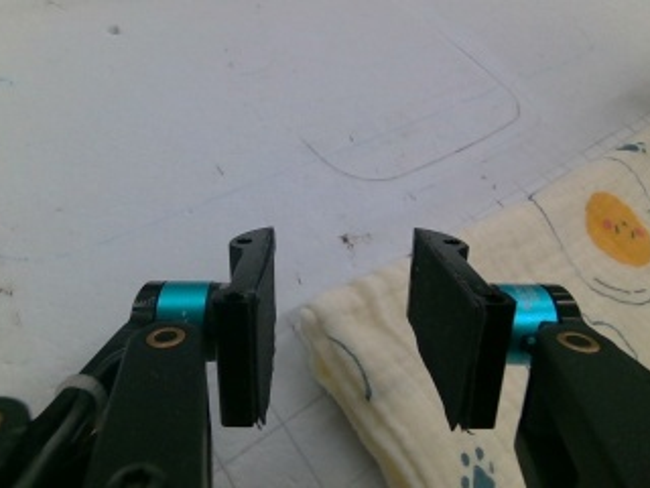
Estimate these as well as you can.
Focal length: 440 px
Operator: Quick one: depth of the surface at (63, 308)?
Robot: Somewhere near 0.129 m.
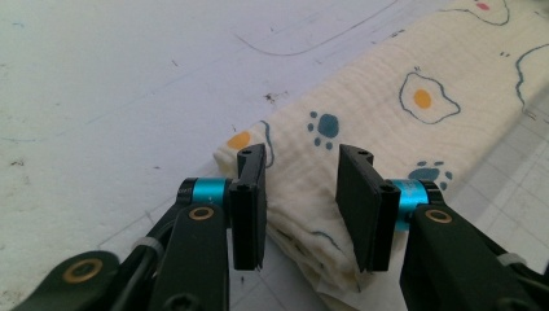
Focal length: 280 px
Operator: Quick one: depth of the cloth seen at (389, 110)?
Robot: Somewhere near 0.127 m.
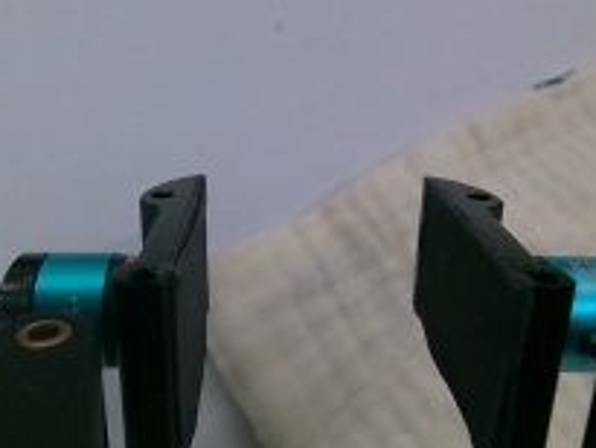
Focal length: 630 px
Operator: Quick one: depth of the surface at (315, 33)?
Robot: Somewhere near 0.182 m.
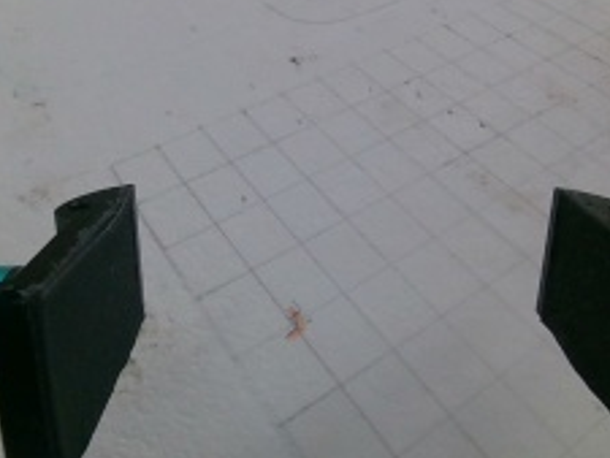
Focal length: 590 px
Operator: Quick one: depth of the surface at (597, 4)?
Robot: Somewhere near 0.311 m.
